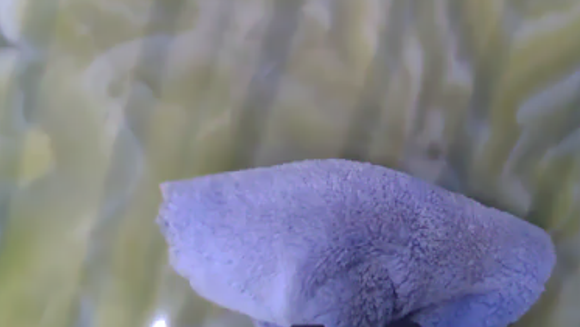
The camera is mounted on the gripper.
[INFO] viewer distance to point <131, 130>: 264 mm.
[INFO] 3D dist the cloth at <356, 254> to point <310, 89>: 88 mm.
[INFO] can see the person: No.
